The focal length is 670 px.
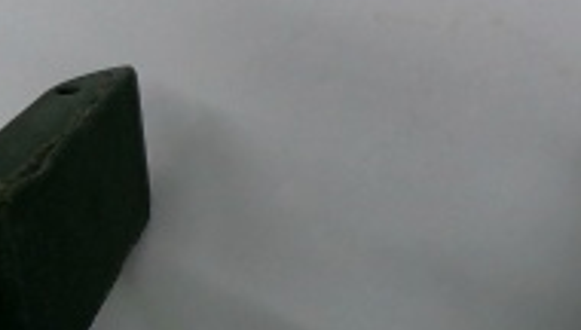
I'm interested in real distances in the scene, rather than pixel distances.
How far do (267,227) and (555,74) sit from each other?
5.5 centimetres

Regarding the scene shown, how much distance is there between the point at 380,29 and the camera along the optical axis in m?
0.116

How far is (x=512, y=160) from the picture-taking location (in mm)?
106

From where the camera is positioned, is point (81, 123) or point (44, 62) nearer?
point (81, 123)

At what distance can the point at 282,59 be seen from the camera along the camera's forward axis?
115 mm

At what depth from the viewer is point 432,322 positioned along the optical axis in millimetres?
98

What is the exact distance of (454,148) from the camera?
10.7cm

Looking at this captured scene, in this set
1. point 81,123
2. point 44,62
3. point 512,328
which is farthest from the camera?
point 44,62

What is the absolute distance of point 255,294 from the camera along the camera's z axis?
0.102 metres

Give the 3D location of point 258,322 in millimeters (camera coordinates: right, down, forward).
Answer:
(-4, 22, 100)

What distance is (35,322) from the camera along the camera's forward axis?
0.222ft

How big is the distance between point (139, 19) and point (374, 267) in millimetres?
60

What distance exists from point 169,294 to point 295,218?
0.021m

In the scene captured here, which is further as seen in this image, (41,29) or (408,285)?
(41,29)

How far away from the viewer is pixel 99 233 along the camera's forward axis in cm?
8.0

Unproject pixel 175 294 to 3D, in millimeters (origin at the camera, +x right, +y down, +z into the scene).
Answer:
(-16, 19, 103)

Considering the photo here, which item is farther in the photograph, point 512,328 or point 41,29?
point 41,29

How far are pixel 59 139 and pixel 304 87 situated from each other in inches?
1.94

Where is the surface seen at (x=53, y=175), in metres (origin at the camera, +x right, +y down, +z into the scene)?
(-0.024, 0.001, 0.070)

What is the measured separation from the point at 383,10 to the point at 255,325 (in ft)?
0.189

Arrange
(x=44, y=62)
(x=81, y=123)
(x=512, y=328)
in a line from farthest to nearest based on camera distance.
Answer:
(x=44, y=62)
(x=512, y=328)
(x=81, y=123)

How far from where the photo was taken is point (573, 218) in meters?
0.102
